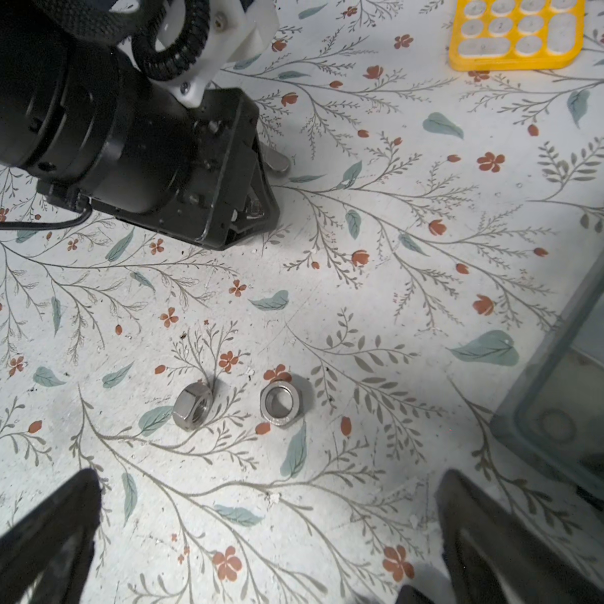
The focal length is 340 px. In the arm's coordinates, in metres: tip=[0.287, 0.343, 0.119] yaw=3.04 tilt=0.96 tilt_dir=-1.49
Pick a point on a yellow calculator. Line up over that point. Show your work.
Yellow calculator: at (506, 34)
Spot straight below the gripper: (312, 482)
Offset right in the image ≈ 0.169 m
Offset up in the image ≈ 0.285 m
Image right, in the arm's axes = (cos(yaw), sin(yaw)) = (cos(3.04), sin(3.04)) = (-0.995, 0.101)
Image up, in the arm's axes = (-sin(yaw), cos(yaw)) = (-0.101, -0.995)
Move = offset right × image right + offset up × image up = 0.169 × (-0.995, 0.101) + 0.285 × (-0.101, -0.995) = (-0.197, -0.267) m
Target = tip + move = (0.287, 0.343) + (-0.197, -0.267) = (0.090, 0.076) m
Distance to move = √((-0.197)² + (-0.267)²) = 0.332 m
Lined up to begin with (within 0.02 m)? 0.332 ≥ 0.02, so no
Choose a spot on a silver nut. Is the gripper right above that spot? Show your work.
Silver nut: at (194, 401)
Spot straight below the gripper: (312, 482)
Offset right in the image ≈ -0.063 m
Offset up in the image ≈ 0.040 m
Image right, in the arm's axes = (cos(yaw), sin(yaw)) = (cos(3.04), sin(3.04)) = (-0.995, 0.101)
Image up, in the arm's axes = (-sin(yaw), cos(yaw)) = (-0.101, -0.995)
Move = offset right × image right + offset up × image up = -0.063 × (-0.995, 0.101) + 0.040 × (-0.101, -0.995) = (0.059, -0.046) m
Target = tip + move = (0.287, 0.343) + (0.059, -0.046) = (0.346, 0.297) m
Distance to move = √(0.059² + (-0.046)²) = 0.075 m
Lined up (within 0.02 m)? 0.075 ≥ 0.02, so no
